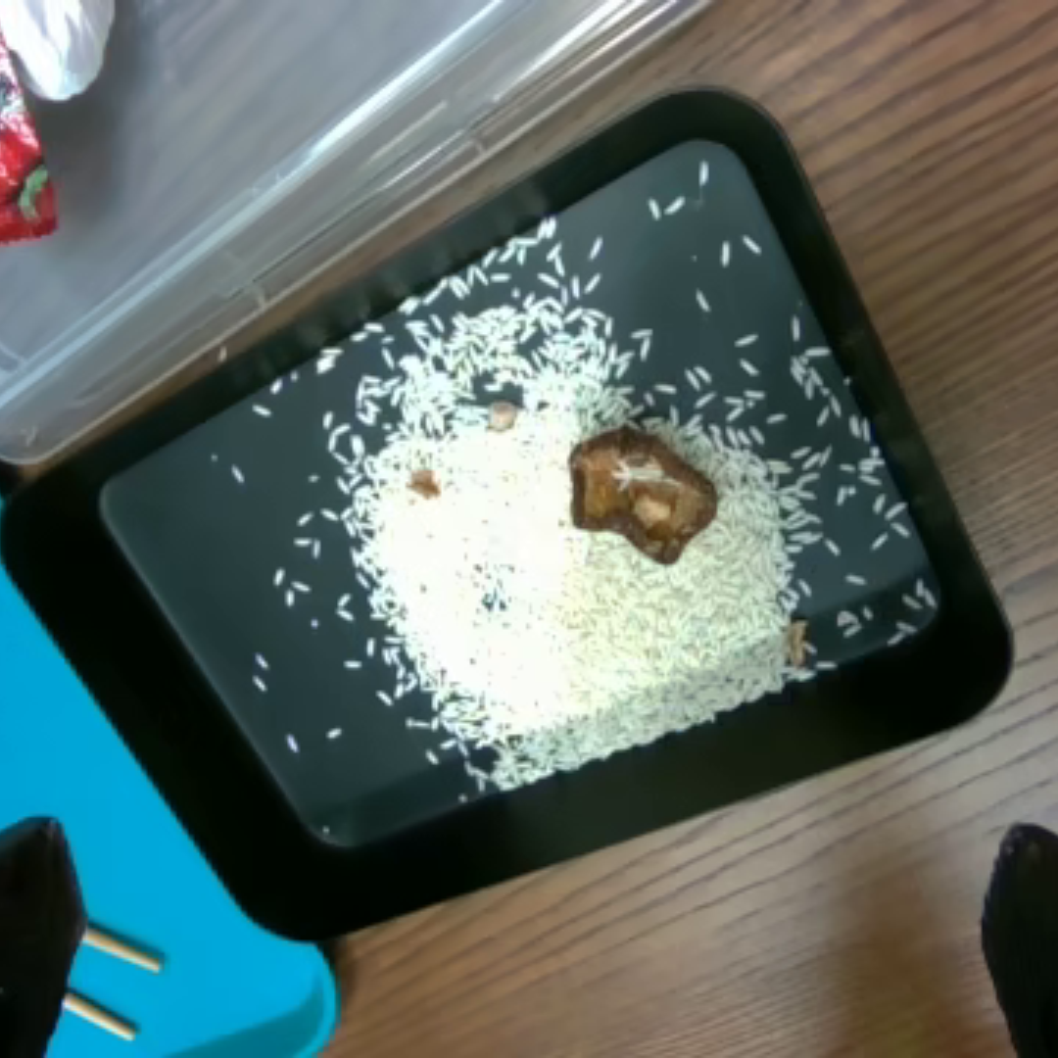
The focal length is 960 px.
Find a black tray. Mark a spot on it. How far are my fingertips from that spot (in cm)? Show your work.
Where the fingertips would meet: pixel (524, 875), depth ~ 9.5 cm
Black tray: pixel (336, 856), depth ~ 36.7 cm
Ahead = object depth - fingertip depth = 36.7 - 9.5 = 27.2 cm
Right of the fingertips ~ -7.3 cm
Down from the fingertips ~ 9.3 cm
Straight-line distance = sqrt(ahead**2 + right**2 + down**2) = sqrt(27.2**2 + (-7.3)**2 + 9.3**2) = 29.7 cm
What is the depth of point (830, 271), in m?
0.249
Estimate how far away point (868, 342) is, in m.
0.251
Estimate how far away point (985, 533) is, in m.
0.287
